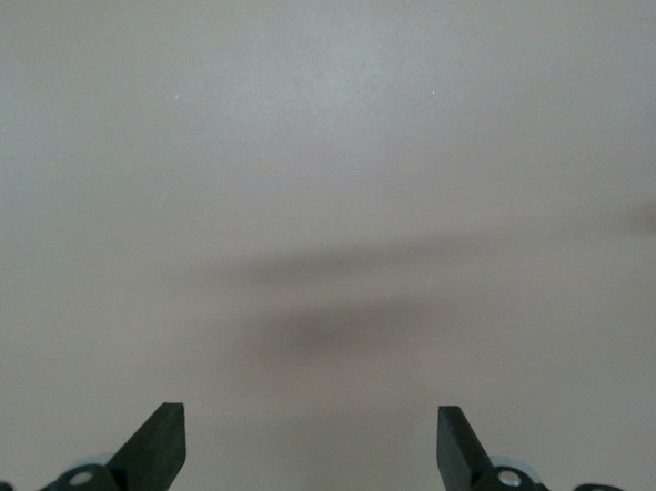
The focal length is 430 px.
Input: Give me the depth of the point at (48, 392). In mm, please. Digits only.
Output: 546
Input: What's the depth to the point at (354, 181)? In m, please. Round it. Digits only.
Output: 0.48
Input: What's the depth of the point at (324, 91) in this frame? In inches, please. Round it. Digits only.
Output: 18
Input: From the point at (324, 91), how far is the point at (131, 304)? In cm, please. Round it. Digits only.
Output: 33
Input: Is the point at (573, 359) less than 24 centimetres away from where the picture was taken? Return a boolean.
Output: false
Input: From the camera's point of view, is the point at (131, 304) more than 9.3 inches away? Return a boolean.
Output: true
